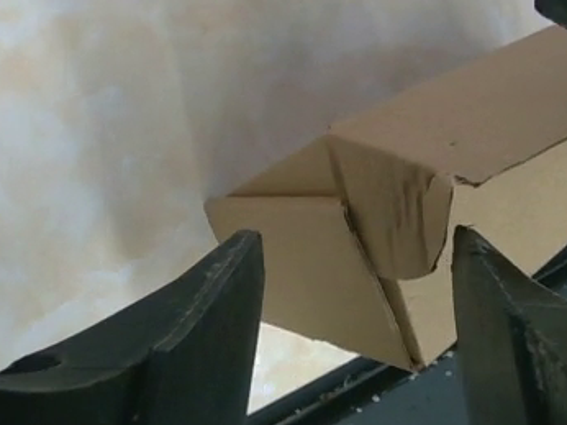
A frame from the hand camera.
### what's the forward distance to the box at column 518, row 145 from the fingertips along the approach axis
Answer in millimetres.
Estimated 31 millimetres.

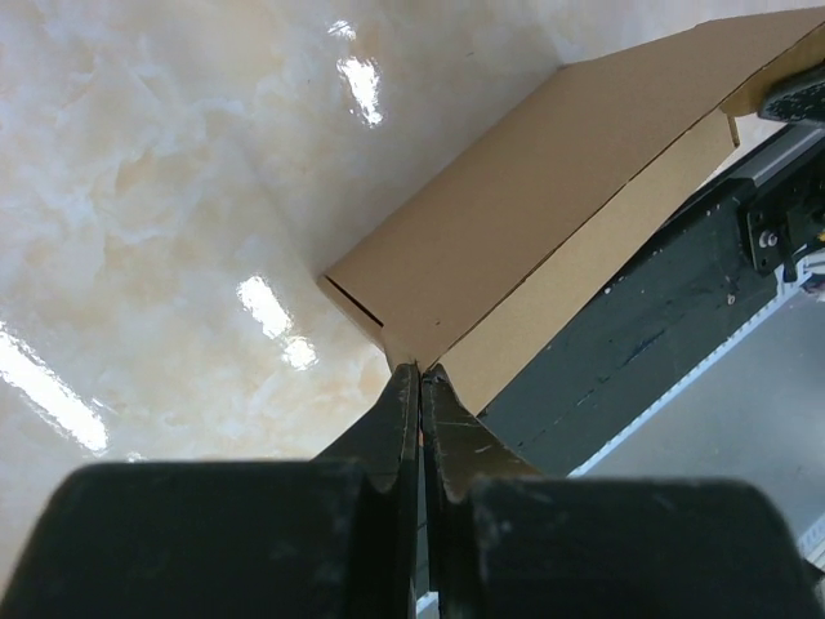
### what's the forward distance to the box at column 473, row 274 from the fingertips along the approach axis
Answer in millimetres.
Estimated 35 millimetres.

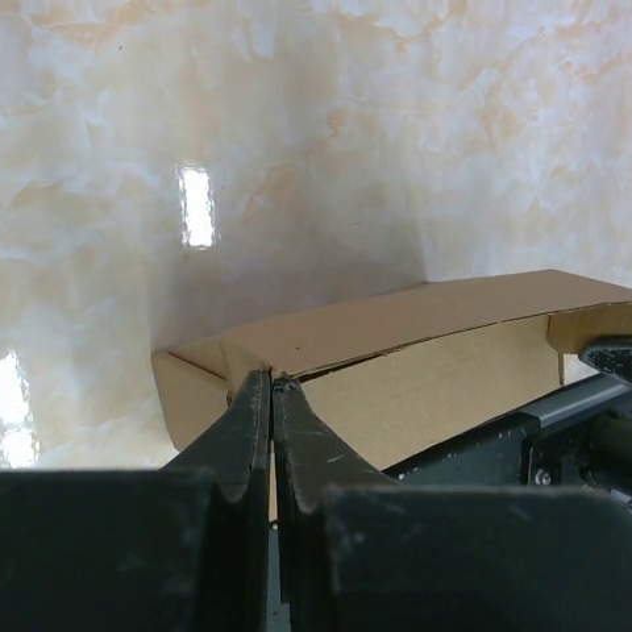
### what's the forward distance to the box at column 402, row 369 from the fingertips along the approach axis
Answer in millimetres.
Estimated 37 millimetres.

